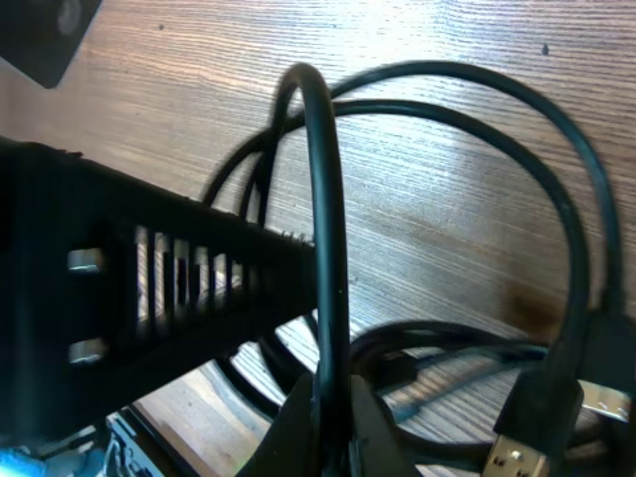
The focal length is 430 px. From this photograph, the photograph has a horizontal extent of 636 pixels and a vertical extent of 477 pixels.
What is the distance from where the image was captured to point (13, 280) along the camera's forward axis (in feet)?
0.282

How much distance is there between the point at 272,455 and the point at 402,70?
0.718 feet

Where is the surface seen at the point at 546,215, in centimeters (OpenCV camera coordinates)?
(10.6, -1.1, 19.5)

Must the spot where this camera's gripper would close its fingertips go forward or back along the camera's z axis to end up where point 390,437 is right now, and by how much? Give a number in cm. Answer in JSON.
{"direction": "back", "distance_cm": 3.0}

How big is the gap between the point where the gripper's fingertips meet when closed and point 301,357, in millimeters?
217

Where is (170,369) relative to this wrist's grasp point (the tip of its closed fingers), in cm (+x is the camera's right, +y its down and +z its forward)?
(-3.9, -0.3, 0.9)

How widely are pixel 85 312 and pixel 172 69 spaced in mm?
328

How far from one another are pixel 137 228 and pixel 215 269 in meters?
0.022

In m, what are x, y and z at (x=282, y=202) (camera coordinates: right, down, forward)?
(-0.024, -0.025, 0.302)

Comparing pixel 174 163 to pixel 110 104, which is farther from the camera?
pixel 110 104

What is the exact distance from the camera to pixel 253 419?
352 millimetres

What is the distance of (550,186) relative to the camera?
19.2 cm

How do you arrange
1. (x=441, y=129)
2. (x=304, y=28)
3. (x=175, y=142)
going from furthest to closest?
1. (x=175, y=142)
2. (x=304, y=28)
3. (x=441, y=129)

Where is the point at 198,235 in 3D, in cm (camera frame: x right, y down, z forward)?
(-2.9, -0.1, 10.5)

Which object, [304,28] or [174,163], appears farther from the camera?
[174,163]

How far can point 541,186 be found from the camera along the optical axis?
195 millimetres

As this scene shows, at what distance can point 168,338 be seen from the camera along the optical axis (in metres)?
0.102

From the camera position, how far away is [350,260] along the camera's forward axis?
27.7 cm

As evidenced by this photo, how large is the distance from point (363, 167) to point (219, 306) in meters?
0.167

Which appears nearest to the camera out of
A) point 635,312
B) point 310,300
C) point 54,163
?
point 54,163

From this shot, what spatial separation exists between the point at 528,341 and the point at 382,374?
7.3 centimetres

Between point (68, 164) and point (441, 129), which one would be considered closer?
point (68, 164)

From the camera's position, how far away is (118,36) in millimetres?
422

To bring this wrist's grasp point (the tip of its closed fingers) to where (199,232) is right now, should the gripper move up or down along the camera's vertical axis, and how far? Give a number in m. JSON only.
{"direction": "up", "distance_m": 0.036}

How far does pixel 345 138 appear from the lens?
0.863ft

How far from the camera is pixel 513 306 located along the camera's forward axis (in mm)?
209

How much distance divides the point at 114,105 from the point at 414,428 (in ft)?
1.338
